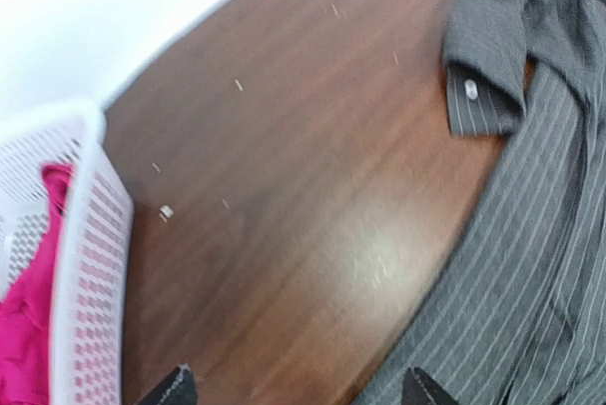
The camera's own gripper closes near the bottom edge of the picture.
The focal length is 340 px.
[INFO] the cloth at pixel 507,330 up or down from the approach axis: Down
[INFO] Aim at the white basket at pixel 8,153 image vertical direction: Up
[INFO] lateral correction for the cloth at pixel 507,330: Right
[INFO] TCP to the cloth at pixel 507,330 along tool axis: 0.080 m
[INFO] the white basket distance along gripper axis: 0.166 m
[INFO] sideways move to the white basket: Left by 0.267 m
